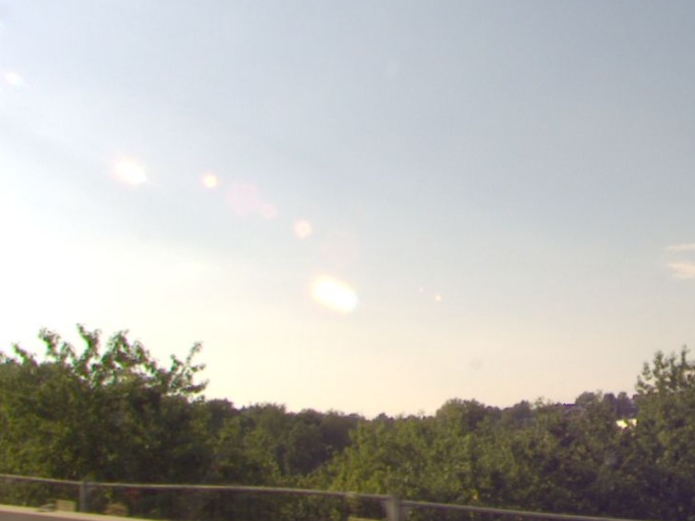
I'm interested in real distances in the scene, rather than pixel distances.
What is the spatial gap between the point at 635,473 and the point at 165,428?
11.3m

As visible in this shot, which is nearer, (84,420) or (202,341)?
(84,420)

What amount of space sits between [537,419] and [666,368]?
9.95 m

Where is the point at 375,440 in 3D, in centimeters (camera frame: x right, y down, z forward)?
(81, 506, 2937)

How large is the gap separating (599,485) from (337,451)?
959cm

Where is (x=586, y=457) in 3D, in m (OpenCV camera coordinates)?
(6.06, 4.85, 24.82)

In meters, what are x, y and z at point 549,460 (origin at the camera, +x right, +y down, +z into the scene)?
(4.72, 4.53, 23.02)

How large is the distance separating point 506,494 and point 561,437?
9.60 feet

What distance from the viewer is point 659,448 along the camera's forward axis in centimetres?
2406

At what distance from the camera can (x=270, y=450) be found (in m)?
21.8

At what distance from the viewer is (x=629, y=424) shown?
29257 millimetres

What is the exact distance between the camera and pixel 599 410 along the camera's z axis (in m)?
25.0

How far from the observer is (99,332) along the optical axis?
2308 centimetres

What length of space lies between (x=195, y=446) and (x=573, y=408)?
8.93 metres

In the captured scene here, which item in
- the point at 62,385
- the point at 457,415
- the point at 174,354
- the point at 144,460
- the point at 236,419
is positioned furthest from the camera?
the point at 457,415

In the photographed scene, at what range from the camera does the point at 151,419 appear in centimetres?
2253

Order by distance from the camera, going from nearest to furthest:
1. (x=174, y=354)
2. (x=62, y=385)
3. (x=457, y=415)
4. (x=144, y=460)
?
1. (x=144, y=460)
2. (x=62, y=385)
3. (x=174, y=354)
4. (x=457, y=415)

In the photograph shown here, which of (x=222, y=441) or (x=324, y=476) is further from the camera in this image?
(x=324, y=476)

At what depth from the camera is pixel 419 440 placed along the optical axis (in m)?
29.2

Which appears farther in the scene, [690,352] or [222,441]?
[690,352]

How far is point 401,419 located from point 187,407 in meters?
11.1

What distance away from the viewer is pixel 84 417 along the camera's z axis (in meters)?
21.4

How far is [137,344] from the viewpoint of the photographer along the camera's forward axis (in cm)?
2367
